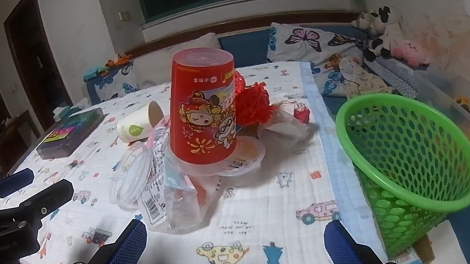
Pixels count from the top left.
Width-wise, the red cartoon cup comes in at 61 mm.
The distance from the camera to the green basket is 347 mm.
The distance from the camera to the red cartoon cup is 188 mm.
